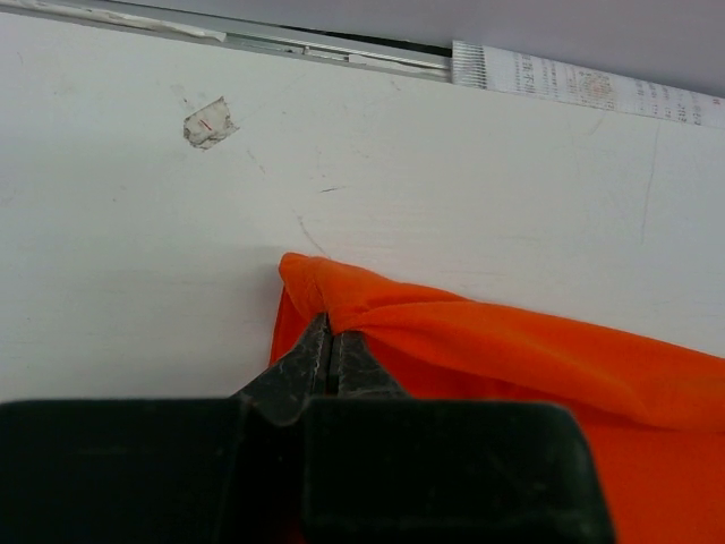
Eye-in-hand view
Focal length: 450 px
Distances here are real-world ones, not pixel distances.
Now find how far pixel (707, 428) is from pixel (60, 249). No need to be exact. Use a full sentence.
Going straight from pixel (60, 249) to pixel (707, 428) covers 336 millimeters.
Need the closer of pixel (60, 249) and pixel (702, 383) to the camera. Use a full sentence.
Weighing pixel (60, 249) against pixel (702, 383) for camera distance, the nearer is pixel (60, 249).
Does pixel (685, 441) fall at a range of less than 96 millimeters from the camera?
no
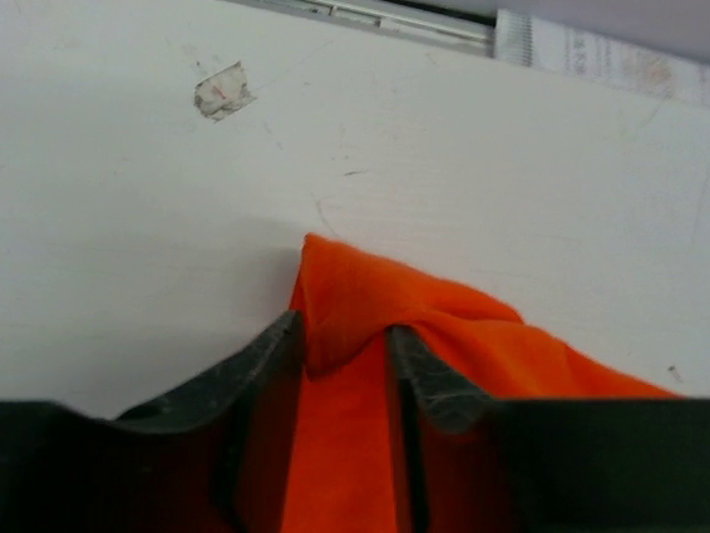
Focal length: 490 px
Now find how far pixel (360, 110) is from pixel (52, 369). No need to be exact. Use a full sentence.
Going straight from pixel (52, 369) to pixel (360, 110) covers 175 millimeters.
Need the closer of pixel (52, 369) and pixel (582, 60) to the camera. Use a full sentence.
Weighing pixel (52, 369) against pixel (582, 60) for camera distance, the nearer is pixel (52, 369).
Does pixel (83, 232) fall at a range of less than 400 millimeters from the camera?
yes
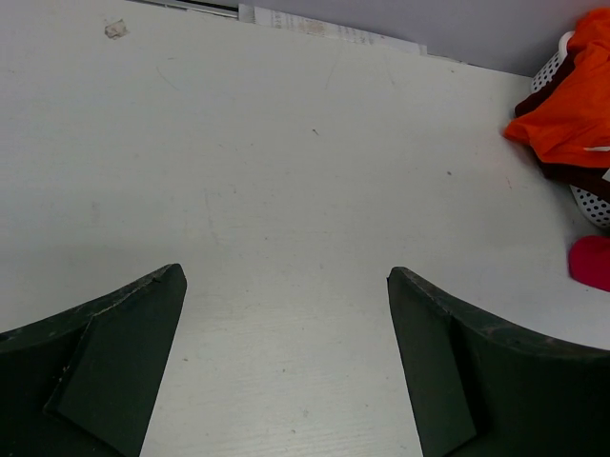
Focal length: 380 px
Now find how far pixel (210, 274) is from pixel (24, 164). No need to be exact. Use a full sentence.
Going straight from pixel (24, 164) to pixel (210, 274) covers 209 millimeters.
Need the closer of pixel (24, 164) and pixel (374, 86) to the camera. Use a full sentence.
Weighing pixel (24, 164) against pixel (374, 86) for camera distance, the nearer is pixel (24, 164).
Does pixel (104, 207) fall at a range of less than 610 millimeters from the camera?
yes
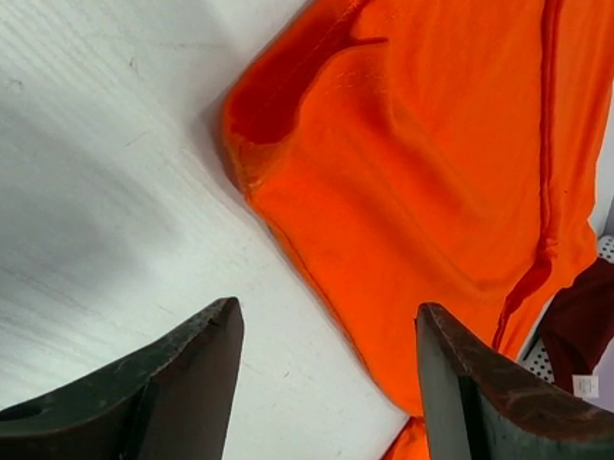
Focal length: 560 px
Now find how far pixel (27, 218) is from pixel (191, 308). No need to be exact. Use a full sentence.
Going straight from pixel (191, 308) to pixel (27, 218) covers 67 millimeters.
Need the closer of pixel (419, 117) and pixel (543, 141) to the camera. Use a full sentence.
Weighing pixel (419, 117) against pixel (543, 141) for camera distance, the nearer is pixel (419, 117).
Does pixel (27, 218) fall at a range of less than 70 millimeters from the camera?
no
